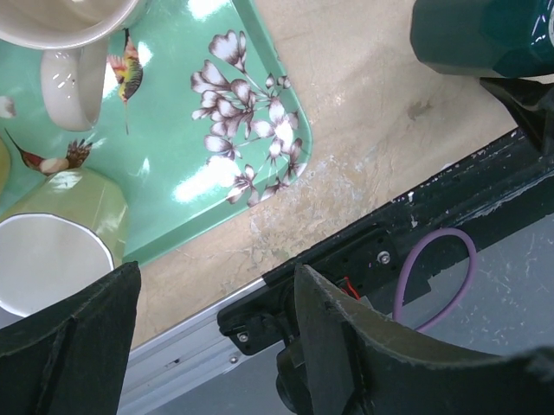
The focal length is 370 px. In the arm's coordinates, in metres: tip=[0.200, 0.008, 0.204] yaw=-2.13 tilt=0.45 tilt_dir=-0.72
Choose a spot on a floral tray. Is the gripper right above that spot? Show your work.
Floral tray: pixel (199, 140)
Where the gripper would land: (209, 152)
Offset right in the image ~ -0.008 m
Offset up in the image ~ 0.011 m
Image right, in the arm's axes = (cos(yaw), sin(yaw)) = (cos(-2.13), sin(-2.13)) = (-0.531, -0.848)
Image up, in the arm's axes = (-sin(yaw), cos(yaw)) = (0.848, -0.531)
Move = offset right * image right + offset up * image up = -0.008 * (-0.531, -0.848) + 0.011 * (0.848, -0.531) = (0.014, 0.001) m
Target = tip + move = (0.200, 0.008) + (0.014, 0.001) = (0.214, 0.009) m
Length of the move = sqrt(0.014**2 + 0.001**2) = 0.014 m
Lined up (within 0.02 m)? 0.014 < 0.02, so yes
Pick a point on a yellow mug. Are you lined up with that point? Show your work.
Yellow mug: pixel (51, 248)
Where the gripper would land: (209, 152)
Offset right in the image ~ -0.111 m
Offset up in the image ~ -0.045 m
Image right, in the arm's axes = (cos(yaw), sin(yaw)) = (cos(-2.13), sin(-2.13)) = (-0.531, -0.848)
Image up, in the arm's axes = (-sin(yaw), cos(yaw)) = (0.848, -0.531)
Move = offset right * image right + offset up * image up = -0.111 * (-0.531, -0.848) + (-0.045) * (0.848, -0.531) = (0.021, 0.118) m
Target = tip + move = (0.200, 0.008) + (0.021, 0.118) = (0.221, 0.126) m
Length of the move = sqrt(0.021**2 + 0.118**2) = 0.120 m
Lined up (within 0.02 m)? 0.120 >= 0.02, so no
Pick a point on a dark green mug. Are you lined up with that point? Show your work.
Dark green mug: pixel (545, 47)
Where the gripper would land: (209, 152)
Offset right in the image ~ 0.189 m
Offset up in the image ~ 0.086 m
Image right, in the arm's axes = (cos(yaw), sin(yaw)) = (cos(-2.13), sin(-2.13)) = (-0.531, -0.848)
Image up, in the arm's axes = (-sin(yaw), cos(yaw)) = (0.848, -0.531)
Move = offset right * image right + offset up * image up = 0.189 * (-0.531, -0.848) + 0.086 * (0.848, -0.531) = (-0.027, -0.206) m
Target = tip + move = (0.200, 0.008) + (-0.027, -0.206) = (0.173, -0.198) m
Length of the move = sqrt((-0.027)**2 + (-0.206)**2) = 0.208 m
Lined up (within 0.02 m)? 0.208 >= 0.02, so no
